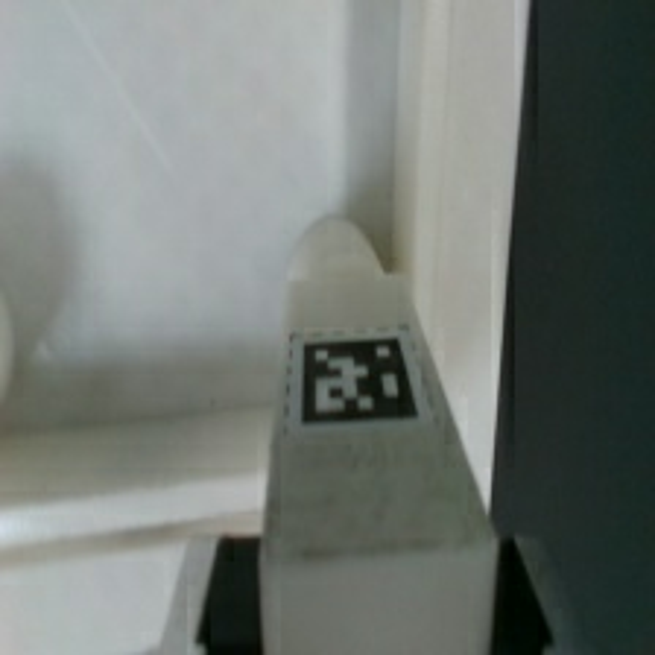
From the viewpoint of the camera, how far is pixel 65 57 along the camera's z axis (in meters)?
0.128

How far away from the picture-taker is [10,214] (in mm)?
133

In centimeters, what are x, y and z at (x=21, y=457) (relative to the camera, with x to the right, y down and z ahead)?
(-9.5, 2.3, 14.2)

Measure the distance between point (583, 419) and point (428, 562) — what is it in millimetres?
142

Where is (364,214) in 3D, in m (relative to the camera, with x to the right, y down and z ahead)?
(0.010, -0.019, 0.147)

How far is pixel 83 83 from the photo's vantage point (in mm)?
129

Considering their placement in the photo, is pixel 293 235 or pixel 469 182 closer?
pixel 469 182

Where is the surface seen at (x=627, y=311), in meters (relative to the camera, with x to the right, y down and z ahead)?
(0.108, -0.002, 0.170)

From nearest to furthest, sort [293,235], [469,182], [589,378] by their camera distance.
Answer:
[469,182] → [293,235] → [589,378]

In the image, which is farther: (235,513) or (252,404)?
(252,404)

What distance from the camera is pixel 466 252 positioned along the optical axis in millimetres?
126

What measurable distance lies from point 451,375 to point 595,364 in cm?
7.4

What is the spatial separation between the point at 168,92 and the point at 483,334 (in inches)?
3.87

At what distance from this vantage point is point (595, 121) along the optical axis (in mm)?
155

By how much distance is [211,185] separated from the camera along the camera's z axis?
13.9cm

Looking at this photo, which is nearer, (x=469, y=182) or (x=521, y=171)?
(x=469, y=182)

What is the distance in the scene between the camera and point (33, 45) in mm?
126

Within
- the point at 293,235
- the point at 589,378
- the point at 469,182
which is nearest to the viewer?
the point at 469,182

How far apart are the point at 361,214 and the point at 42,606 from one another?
4.41 inches

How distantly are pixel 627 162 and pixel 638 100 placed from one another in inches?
0.46

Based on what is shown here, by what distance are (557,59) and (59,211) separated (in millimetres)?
155

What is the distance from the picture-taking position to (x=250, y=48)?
13.3cm

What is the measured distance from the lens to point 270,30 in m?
0.133
